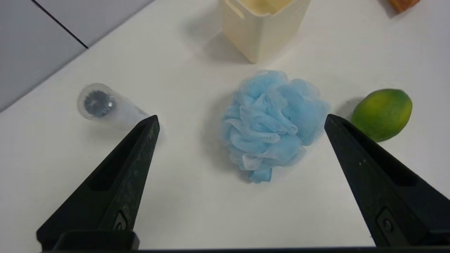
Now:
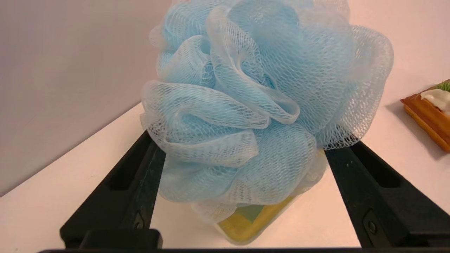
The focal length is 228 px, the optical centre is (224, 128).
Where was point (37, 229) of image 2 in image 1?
[121, 64]
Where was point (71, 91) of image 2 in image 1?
out of view
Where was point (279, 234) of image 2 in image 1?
[280, 65]
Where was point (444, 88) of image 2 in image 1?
out of view
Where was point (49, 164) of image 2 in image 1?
[119, 26]
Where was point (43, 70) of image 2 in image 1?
out of view
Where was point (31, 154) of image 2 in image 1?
[111, 12]
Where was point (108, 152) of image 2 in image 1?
[160, 18]
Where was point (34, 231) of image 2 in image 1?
[119, 66]
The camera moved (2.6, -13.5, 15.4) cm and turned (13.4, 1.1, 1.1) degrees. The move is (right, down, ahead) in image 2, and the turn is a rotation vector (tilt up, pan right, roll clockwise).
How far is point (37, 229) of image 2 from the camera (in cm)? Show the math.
In image 1: (121, 64)
Lens distortion: small
Without the rotation = (121, 64) rotated by (-13.4, -1.1, -1.1) degrees = (119, 121)
Shift in y = 121 − 229 = -108 px
Pixels from centre = 121 − 128 = -7 px
Depth = (focal length × move down − pixels from centre × move ahead) / shift = (228 × (-13.5) − (-7) × 15.4) / (-108) = (-3078 − (-107.8)) / (-108) = -2970.2 / (-108) = 27.5 cm
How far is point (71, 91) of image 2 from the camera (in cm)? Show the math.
In image 1: out of view, so can't triangulate
Estimated depth ≈ 25.2 cm
